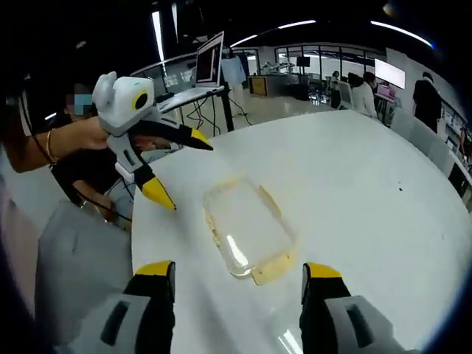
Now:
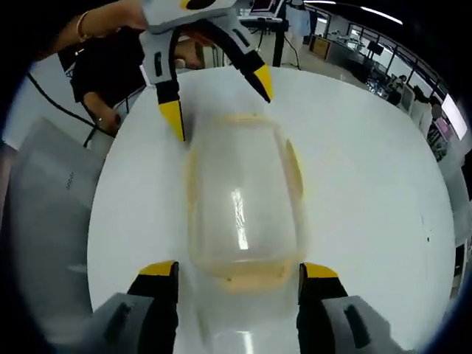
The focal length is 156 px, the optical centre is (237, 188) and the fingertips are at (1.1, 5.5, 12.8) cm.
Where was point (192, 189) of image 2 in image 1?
[213, 234]
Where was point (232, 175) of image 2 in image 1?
[234, 218]
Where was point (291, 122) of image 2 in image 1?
[258, 171]
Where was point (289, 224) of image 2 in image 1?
[279, 230]
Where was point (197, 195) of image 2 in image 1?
[219, 235]
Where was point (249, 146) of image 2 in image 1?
[236, 198]
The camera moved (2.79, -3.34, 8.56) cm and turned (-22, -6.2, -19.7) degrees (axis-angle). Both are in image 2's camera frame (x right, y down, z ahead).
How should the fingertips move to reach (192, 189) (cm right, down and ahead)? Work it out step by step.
Same point in image 1: (213, 234)
Lens distortion: small
Without the rotation = (213, 234) rotated by (22, 6.2, 19.7) degrees = (227, 166)
Shift in x = 227 - 192 = 35 px
Pixels from centre = 227 - 237 = -10 px
Depth = (focal length * move right - pixels from centre * move ahead) / shift = (156 * 2.79 - (-10) * 8.56) / 35 = (435.24 - (-85.6)) / 35 = 520.84 / 35 = 14.9 cm
Right of the camera = (x - centre x) * depth / focal length = (192 - 237) * 14.9 / 156 = -4.3 cm
Down from the camera = (y - centre y) * depth / focal length = (189 - 188) * 14.9 / 156 = 0.1 cm
From the fingertips = (right, down, depth) - fingertips = (-4.3, 0.1, 14.9) - (1.1, 5.5, 12.8) = (-5.4, -5.4, 2.1) cm
Between the fingers? no
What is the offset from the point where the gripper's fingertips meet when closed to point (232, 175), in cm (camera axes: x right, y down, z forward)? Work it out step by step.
Same point in image 1: (234, 218)
Lens distortion: small
Without the rotation = (234, 218) rotated by (22, 6.2, 19.7) degrees = (251, 159)
Shift in x = 251 - 232 = 19 px
Pixels from centre = 251 - 237 = 14 px
Depth = (focal length * move right - pixels from centre * move ahead) / shift = (156 * 2.79 - 14 * 8.56) / 19 = (435.24 - 119.84) / 19 = 315.4 / 19 = 16.6 cm
Right of the camera = (x - centre x) * depth / focal length = (232 - 237) * 16.6 / 156 = -0.5 cm
Down from the camera = (y - centre y) * depth / focal length = (175 - 188) * 16.6 / 156 = -1.4 cm
From the fingertips = (right, down, depth) - fingertips = (-0.5, -1.4, 16.6) - (1.1, 5.5, 12.8) = (-1.6, -6.9, 3.8) cm
Between the fingers? no
